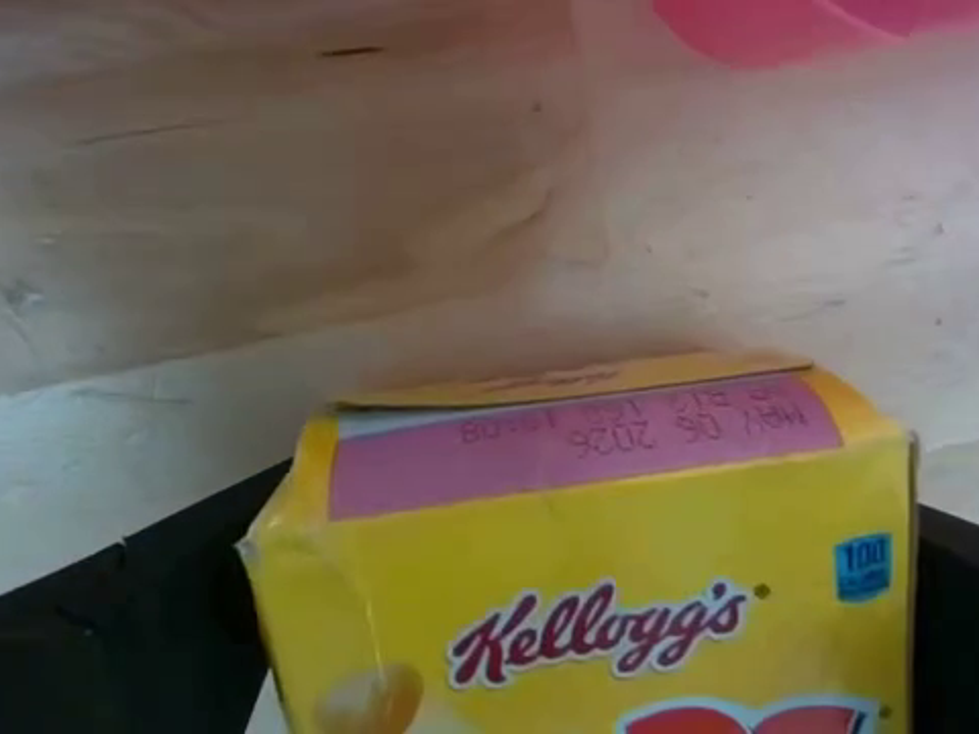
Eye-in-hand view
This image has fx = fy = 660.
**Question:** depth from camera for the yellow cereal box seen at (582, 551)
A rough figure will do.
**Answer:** That's 3 in.

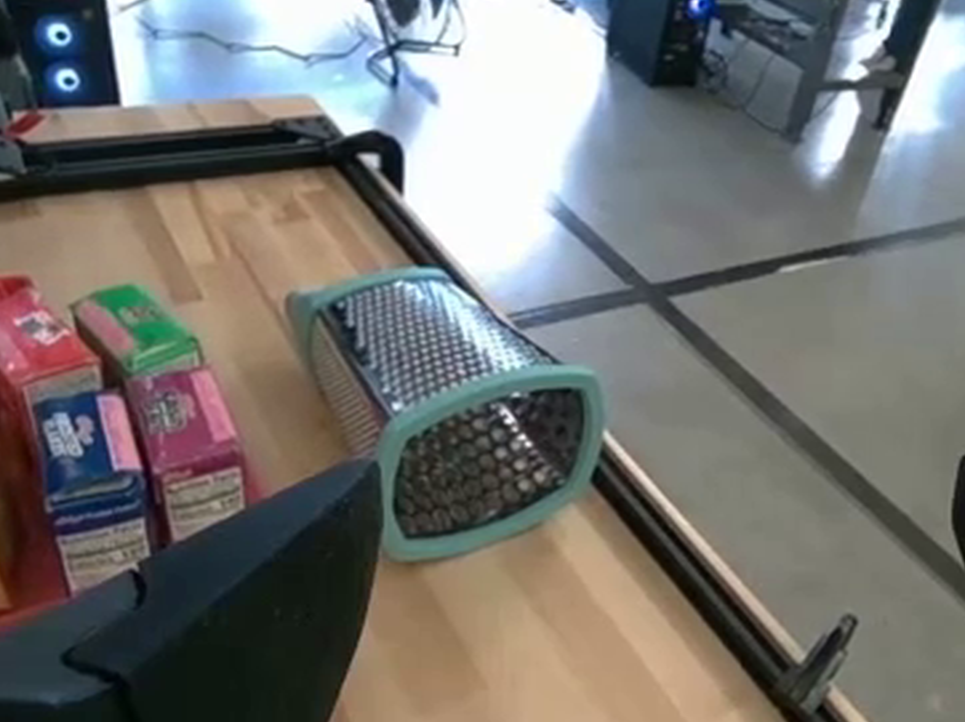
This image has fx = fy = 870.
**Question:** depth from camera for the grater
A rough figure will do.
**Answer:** That's 20 in.

